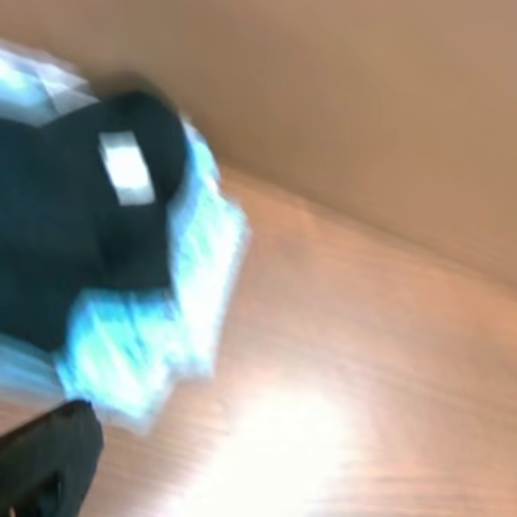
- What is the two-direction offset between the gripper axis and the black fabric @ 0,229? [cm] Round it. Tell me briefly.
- Move the gripper 22 centimeters left and 5 centimeters down.
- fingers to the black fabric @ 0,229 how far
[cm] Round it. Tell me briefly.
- 31 centimeters, roughly.
